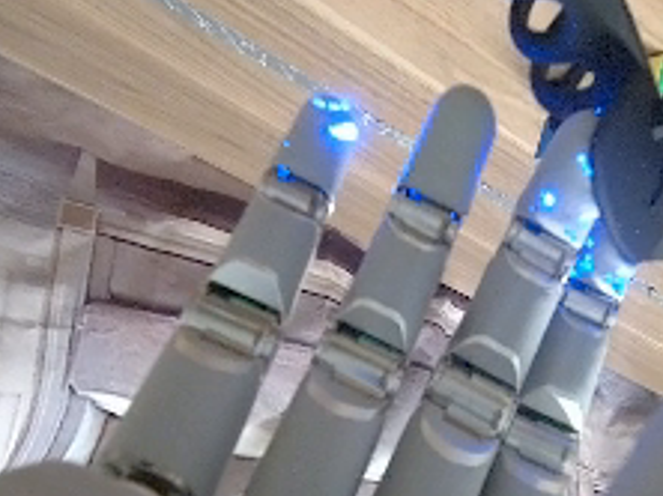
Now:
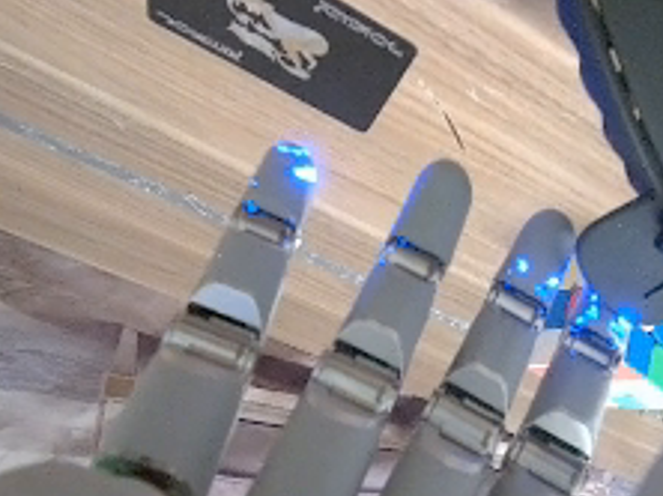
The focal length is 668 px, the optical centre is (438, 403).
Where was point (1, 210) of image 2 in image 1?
out of view
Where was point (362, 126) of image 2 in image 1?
out of view
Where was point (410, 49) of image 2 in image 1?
out of view
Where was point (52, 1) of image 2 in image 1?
out of view
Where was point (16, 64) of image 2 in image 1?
out of view
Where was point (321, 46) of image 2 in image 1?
out of view
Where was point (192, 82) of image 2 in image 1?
out of view
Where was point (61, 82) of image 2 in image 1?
out of view
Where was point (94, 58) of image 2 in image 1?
out of view
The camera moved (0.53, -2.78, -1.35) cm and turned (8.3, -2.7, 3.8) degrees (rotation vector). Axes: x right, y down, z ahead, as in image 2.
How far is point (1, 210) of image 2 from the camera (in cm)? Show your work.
Match in image 1: out of view, so can't triangulate
Depth by eye ≈ 51.5 cm
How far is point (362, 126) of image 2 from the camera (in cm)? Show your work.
Match in image 1: out of view, so can't triangulate
Depth by eye ≈ 26.9 cm
